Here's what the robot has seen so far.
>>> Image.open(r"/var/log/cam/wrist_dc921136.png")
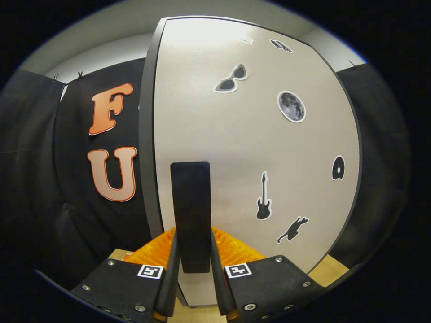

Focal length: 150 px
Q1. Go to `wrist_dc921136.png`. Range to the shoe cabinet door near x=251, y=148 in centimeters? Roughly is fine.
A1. 14

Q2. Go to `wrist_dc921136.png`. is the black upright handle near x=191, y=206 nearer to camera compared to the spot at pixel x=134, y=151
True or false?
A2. true

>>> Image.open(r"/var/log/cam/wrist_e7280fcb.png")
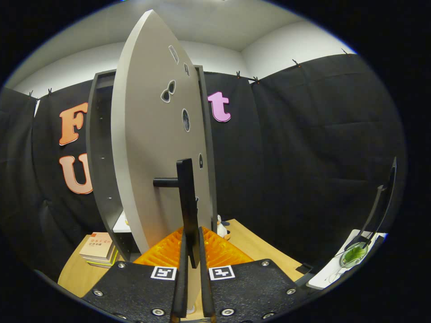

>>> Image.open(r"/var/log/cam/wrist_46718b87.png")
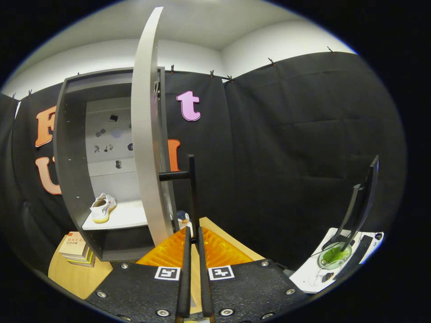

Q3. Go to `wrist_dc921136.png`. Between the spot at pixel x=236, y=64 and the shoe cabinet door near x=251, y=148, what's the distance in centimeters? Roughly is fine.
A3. 12

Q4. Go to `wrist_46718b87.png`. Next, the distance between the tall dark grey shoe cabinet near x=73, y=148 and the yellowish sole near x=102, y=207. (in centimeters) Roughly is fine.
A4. 29

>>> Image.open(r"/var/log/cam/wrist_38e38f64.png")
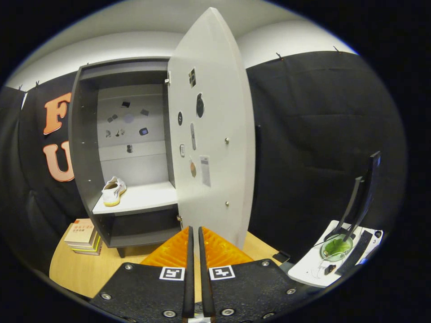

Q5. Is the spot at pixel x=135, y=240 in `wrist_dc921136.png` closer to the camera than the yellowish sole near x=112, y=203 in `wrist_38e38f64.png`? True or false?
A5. false

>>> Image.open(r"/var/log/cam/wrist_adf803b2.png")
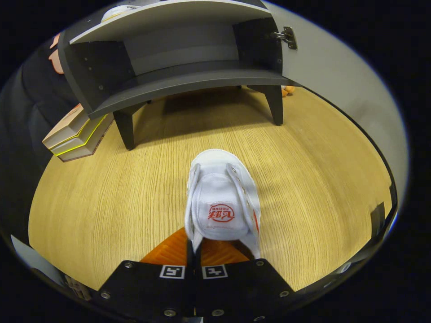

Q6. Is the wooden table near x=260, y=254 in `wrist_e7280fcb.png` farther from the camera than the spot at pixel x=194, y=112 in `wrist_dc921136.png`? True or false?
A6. true

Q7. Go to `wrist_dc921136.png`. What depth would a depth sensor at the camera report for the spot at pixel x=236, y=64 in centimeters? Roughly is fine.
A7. 14

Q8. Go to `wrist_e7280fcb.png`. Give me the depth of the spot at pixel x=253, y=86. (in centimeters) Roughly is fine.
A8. 119

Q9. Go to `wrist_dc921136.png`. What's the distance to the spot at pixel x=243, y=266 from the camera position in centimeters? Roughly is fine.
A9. 6

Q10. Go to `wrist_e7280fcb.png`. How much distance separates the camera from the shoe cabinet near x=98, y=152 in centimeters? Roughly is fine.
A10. 35

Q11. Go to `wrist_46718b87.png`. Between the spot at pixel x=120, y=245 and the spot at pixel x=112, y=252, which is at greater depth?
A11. spot at pixel x=120, y=245

